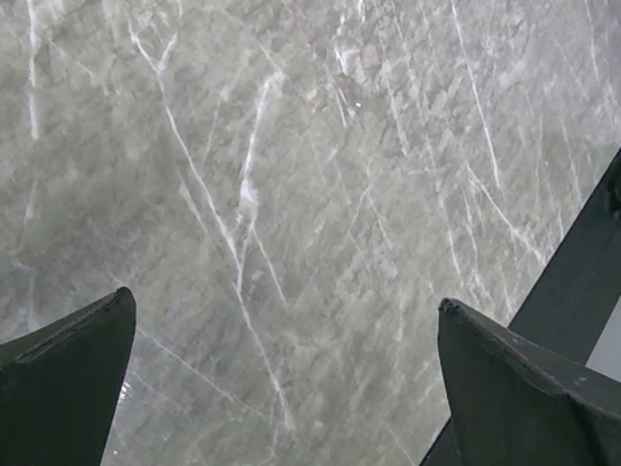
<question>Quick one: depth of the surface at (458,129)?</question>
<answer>47.0 centimeters</answer>
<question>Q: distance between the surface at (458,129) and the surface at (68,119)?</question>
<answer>32.2 centimeters</answer>
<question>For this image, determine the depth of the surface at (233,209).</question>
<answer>34.8 centimeters</answer>
